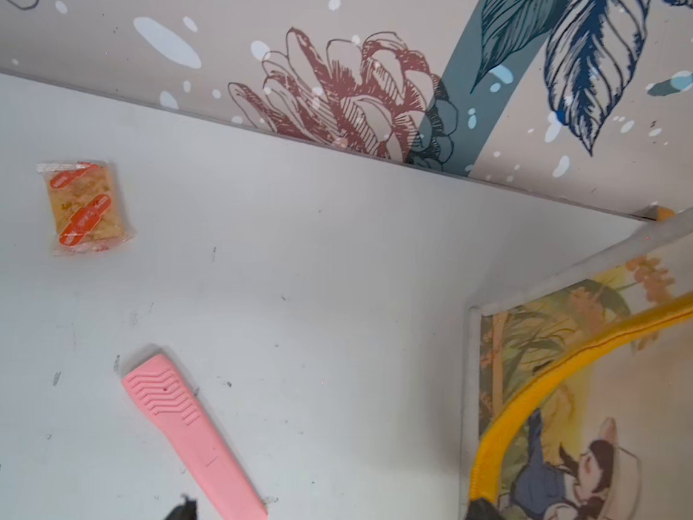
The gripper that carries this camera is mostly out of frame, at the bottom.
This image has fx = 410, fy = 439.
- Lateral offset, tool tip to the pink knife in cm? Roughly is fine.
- 9 centimeters left.
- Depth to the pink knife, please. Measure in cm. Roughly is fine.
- 29 centimeters.
